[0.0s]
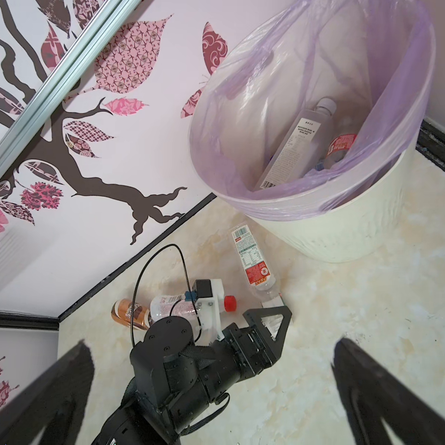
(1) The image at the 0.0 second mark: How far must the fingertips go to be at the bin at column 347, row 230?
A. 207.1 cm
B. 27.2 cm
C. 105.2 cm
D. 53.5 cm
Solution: B.
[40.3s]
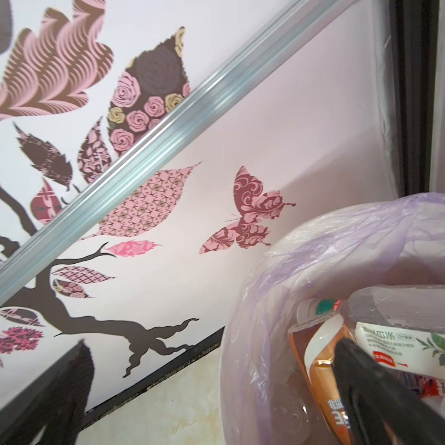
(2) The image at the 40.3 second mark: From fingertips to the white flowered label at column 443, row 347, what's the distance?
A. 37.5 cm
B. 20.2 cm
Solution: B.
